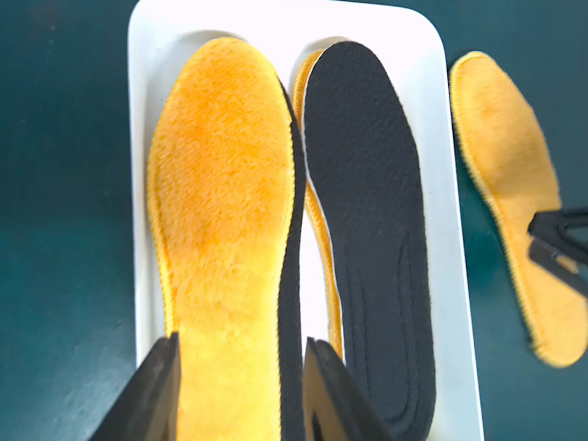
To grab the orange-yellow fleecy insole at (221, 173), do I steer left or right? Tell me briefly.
Hmm, left.
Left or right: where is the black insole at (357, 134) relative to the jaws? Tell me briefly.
Easy: right.
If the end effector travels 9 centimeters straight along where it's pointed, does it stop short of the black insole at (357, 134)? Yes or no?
Yes
